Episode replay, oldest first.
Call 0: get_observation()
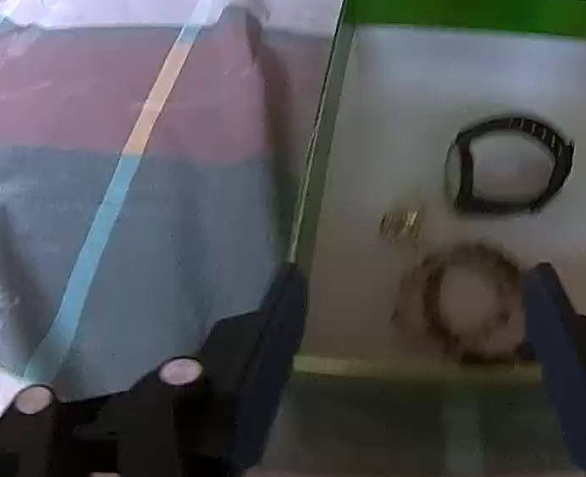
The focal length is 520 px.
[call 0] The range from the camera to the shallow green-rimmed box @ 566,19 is 24.1 centimeters.
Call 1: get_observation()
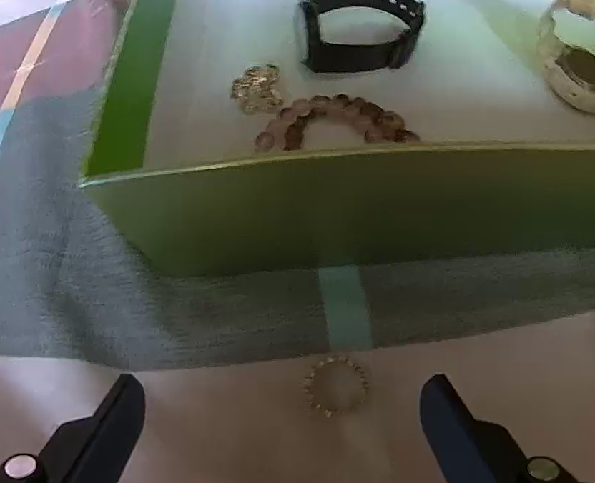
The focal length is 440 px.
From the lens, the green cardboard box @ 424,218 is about 13.2 centimeters away.
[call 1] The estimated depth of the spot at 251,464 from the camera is 13.7 centimeters.
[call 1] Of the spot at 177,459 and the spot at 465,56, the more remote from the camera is the spot at 465,56.
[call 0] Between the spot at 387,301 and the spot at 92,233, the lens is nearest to the spot at 387,301.
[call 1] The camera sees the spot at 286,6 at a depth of 23.5 centimeters.
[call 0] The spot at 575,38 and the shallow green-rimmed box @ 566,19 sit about 1.6 centimeters from each other.
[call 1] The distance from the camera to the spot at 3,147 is 21.5 centimeters.
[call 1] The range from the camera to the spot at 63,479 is 6.5 centimeters.
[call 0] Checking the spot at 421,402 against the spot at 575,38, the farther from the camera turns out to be the spot at 575,38.
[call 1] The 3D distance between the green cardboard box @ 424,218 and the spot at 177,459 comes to 11.7 centimeters.
